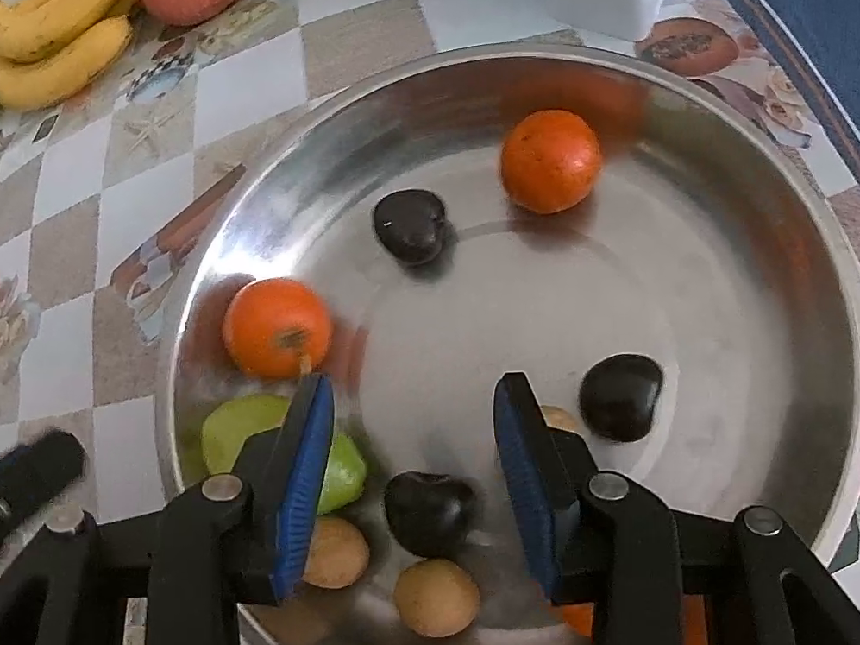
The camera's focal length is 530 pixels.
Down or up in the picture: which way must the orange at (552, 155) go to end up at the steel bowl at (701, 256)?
down

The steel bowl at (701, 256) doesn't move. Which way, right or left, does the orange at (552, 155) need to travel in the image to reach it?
right

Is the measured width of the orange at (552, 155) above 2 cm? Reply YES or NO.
YES.

